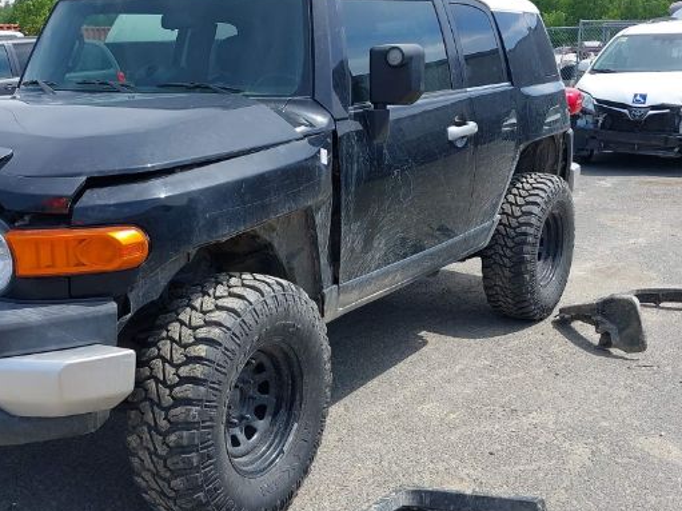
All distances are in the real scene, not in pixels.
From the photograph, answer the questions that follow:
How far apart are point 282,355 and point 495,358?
6.94 ft

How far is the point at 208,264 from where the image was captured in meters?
3.39

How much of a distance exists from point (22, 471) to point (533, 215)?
3133 millimetres

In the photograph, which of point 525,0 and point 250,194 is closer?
point 250,194

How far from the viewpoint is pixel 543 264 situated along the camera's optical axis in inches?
232

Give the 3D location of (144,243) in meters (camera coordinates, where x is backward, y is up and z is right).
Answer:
(-2.79, 0.04, -0.60)

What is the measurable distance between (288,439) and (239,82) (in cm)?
148

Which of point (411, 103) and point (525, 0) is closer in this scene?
point (411, 103)

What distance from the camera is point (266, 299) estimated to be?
313cm

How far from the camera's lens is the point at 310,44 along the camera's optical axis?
12.4 feet

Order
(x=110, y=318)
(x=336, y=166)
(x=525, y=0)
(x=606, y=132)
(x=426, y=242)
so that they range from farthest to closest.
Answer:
(x=606, y=132) → (x=525, y=0) → (x=426, y=242) → (x=336, y=166) → (x=110, y=318)

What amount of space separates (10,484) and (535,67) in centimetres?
382

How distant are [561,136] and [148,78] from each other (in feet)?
10.1

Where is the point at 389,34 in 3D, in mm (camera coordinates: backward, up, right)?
(-4288, 1025, 220)

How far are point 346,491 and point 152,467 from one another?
0.97 meters

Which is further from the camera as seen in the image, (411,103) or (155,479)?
(411,103)

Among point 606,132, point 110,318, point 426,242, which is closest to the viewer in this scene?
point 110,318

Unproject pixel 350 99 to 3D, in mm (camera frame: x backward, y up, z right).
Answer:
(-3872, 654, 38)

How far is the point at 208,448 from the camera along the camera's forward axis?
2932 mm

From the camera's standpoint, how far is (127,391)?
276 cm

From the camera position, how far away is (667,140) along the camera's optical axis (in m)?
11.5

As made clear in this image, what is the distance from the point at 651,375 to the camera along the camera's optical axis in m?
4.94

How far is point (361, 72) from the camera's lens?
3986 millimetres
